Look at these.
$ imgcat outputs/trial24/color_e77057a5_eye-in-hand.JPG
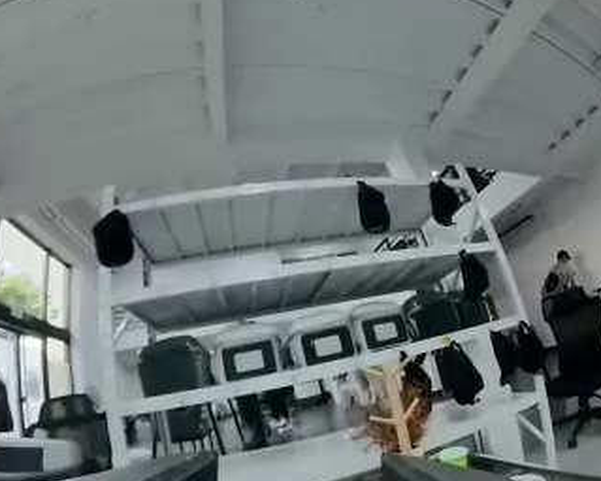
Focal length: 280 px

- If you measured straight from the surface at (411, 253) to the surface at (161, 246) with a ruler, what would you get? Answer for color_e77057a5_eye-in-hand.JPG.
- Approximately 1.33 m
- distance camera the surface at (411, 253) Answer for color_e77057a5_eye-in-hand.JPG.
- Approximately 1.30 m
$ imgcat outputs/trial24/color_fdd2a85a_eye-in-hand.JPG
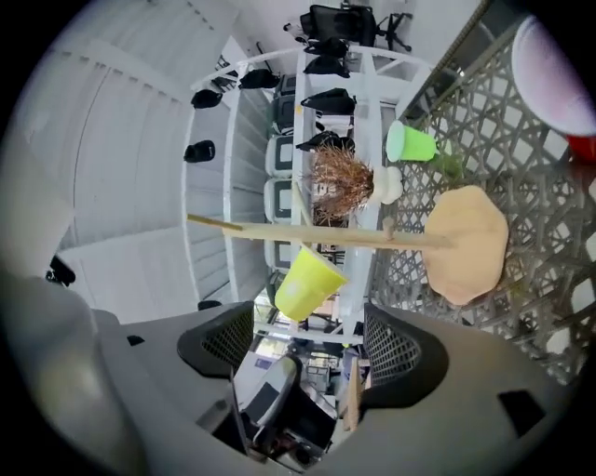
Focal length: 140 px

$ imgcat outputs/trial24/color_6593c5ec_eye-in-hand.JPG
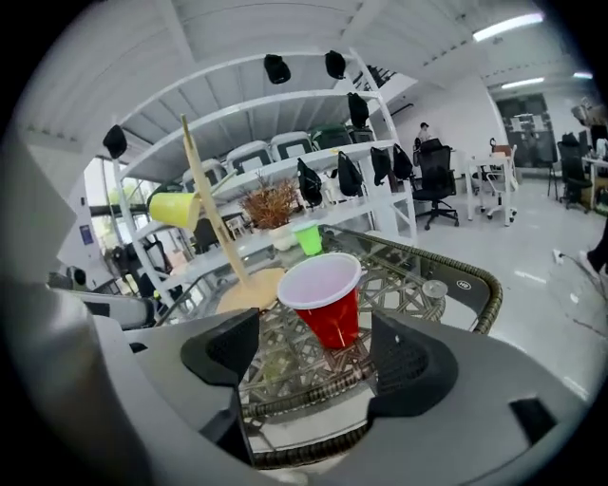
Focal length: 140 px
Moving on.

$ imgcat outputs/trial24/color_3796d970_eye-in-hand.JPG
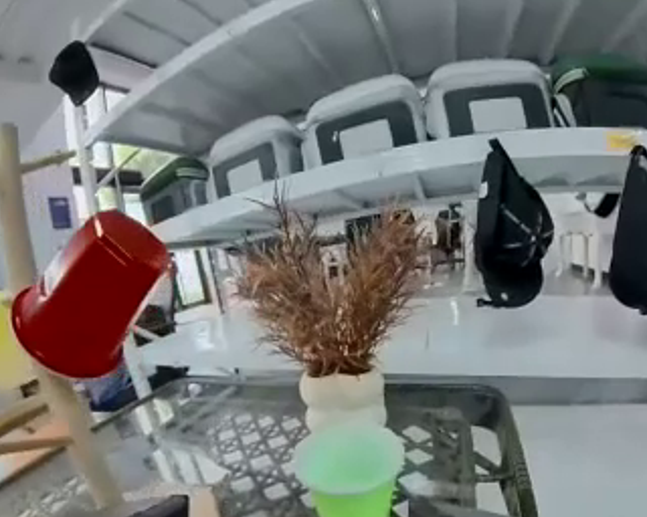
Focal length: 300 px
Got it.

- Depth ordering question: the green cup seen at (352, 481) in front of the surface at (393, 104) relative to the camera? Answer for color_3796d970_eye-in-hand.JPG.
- Yep
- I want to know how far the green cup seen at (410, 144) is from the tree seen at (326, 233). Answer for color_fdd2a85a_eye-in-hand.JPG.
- Approximately 0.21 m
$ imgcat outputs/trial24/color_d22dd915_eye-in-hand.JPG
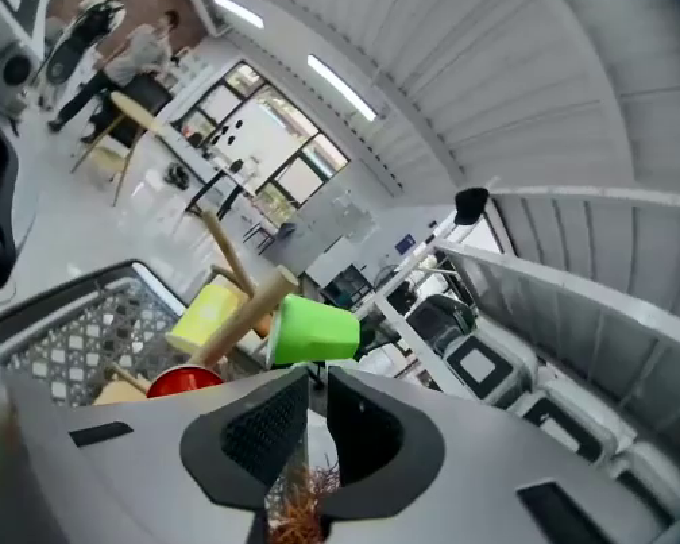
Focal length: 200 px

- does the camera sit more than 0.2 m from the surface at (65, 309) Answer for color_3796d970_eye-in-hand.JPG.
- Nope
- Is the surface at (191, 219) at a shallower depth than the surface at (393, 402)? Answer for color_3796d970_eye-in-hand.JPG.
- Nope
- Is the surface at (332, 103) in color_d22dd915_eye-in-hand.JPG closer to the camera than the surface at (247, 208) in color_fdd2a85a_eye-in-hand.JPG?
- Nope
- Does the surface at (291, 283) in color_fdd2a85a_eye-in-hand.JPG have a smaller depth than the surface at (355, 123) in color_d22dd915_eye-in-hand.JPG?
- Yep
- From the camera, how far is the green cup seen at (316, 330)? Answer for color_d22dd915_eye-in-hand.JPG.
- Approximately 0.16 m
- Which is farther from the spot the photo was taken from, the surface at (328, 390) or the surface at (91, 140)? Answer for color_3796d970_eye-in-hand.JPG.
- The surface at (91, 140)
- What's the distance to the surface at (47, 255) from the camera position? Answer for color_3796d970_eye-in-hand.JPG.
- Approximately 3.18 m
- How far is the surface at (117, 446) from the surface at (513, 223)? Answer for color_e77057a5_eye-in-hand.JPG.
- Approximately 5.77 m
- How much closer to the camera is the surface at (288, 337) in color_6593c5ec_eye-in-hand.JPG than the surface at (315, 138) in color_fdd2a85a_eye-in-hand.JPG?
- 0.41 m
